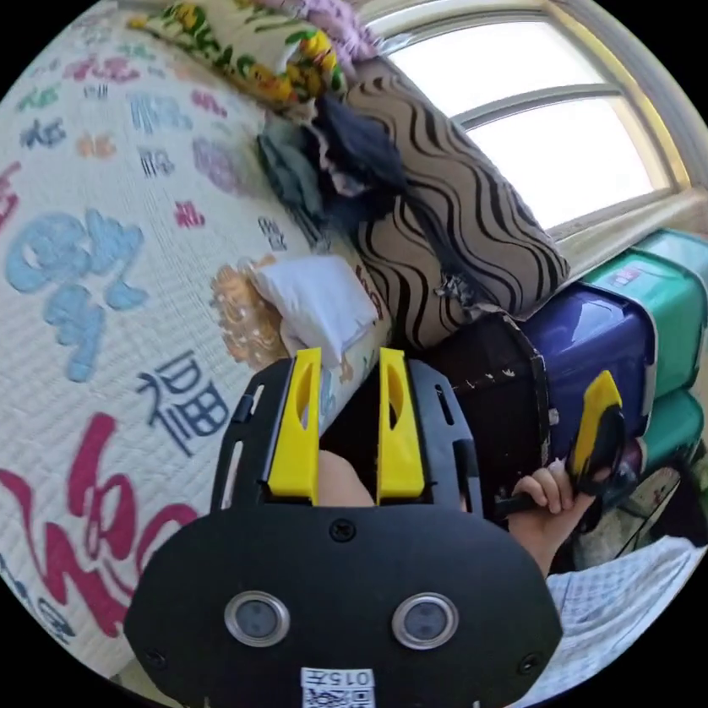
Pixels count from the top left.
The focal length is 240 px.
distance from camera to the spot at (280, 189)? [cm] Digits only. 49.6
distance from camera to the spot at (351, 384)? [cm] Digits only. 54.7
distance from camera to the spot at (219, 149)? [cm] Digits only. 35.9
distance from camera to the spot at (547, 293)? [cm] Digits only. 72.3
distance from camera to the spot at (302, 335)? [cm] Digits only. 39.6
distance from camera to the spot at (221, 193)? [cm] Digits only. 34.2
